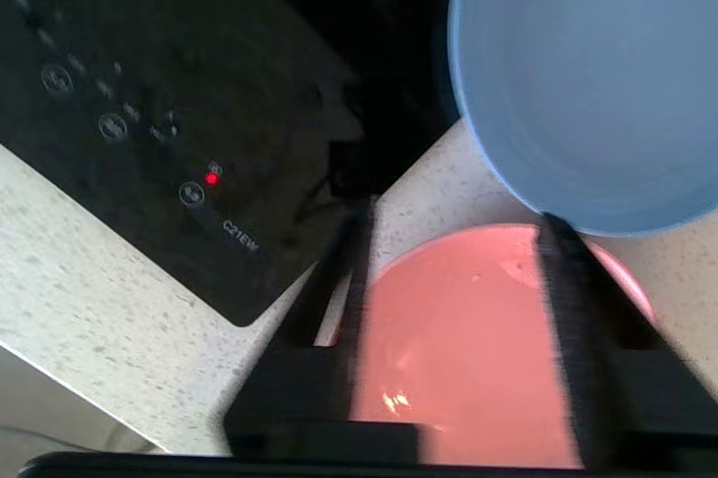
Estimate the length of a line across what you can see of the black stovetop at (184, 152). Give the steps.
Actual size ≈ 20.2 cm
Endpoints: (14, 152), (422, 152)
Apparent size = 422 - 14 = 408 px
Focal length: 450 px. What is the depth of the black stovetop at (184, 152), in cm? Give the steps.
Depth = focal length × actual size / apparent size = 450 × 20.2 / 408 = 22.3 cm
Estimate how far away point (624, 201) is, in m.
0.242
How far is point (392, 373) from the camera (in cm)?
28.5
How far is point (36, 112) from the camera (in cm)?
21.4
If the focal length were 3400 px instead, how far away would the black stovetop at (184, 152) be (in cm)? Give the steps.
Depth = focal length × actual size / apparent size = 3400 × 20.2 / 408 = 168.3 cm
